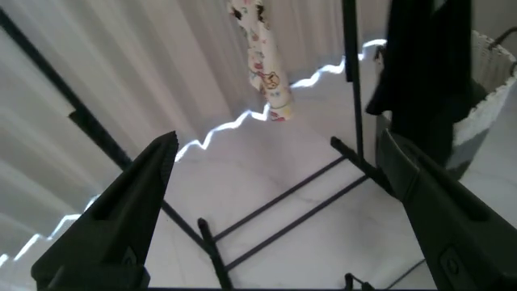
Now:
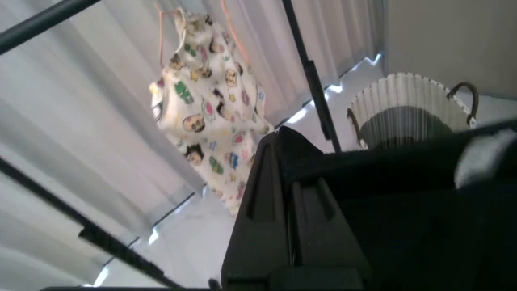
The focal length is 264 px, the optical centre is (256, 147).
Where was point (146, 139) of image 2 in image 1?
[152, 65]
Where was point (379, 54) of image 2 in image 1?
hidden
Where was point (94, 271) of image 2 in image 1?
[81, 198]
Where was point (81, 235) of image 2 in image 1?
[70, 116]
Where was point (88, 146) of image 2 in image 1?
[89, 59]
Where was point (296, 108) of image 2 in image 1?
[313, 70]
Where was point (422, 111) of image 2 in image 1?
hidden
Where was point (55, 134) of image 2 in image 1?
[54, 37]
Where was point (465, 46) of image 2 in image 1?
[507, 16]
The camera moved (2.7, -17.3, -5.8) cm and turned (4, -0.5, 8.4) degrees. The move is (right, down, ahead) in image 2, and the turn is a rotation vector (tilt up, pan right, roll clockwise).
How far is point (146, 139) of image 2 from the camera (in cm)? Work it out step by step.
Match in image 1: (152, 65)
Lens distortion: small
Corrected for the turn = (152, 65) rotated by (-4, 0.5, -8.4) degrees = (147, 100)
Shift in y = 100 - 139 = -39 px
Pixels from centre = 100 - 147 = -47 px
Depth = (focal length × move down - pixels from centre × move ahead) / shift = (264 × (-17.3) - (-47) × (-5.8)) / (-39) = (-4567.2 - 272.6) / (-39) = -4839.8 / (-39) = 124.1 cm
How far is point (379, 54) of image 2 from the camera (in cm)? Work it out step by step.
Match in image 1: hidden, so can't triangulate
Depth by eye ≈ 174.1 cm
